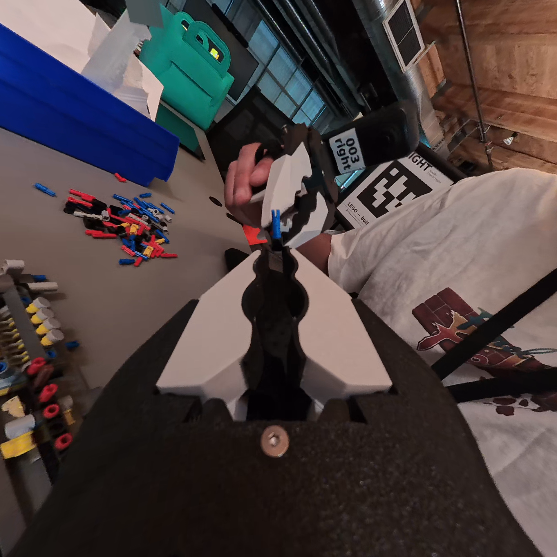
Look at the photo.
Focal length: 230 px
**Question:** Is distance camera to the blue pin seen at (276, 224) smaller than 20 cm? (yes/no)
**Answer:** yes

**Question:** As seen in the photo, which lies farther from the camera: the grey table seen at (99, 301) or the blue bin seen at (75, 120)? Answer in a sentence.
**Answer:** Of the two, the grey table seen at (99, 301) and the blue bin seen at (75, 120), the farther is the blue bin.

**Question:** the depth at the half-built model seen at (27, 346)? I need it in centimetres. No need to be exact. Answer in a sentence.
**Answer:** The distance between the lens and the half-built model seen at (27, 346) is 13 cm.

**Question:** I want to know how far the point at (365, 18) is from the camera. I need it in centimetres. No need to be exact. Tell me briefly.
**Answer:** The point at (365, 18) sits 287 cm from the camera.

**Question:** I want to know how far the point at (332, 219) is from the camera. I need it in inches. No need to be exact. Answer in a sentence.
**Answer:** Relative to the camera, the point at (332, 219) sits at a depth of 9 in.

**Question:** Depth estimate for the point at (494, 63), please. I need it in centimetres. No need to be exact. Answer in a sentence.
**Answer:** The distance between the lens and the point at (494, 63) is 303 cm.

